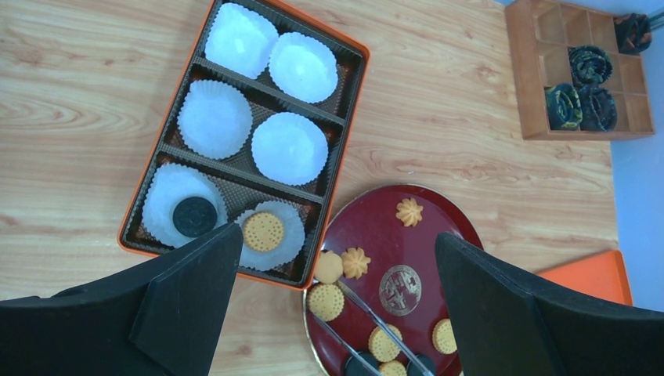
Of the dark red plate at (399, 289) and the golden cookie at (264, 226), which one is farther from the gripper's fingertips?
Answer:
The dark red plate.
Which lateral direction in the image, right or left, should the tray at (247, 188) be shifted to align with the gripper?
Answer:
Right.
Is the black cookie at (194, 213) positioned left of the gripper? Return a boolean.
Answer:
True
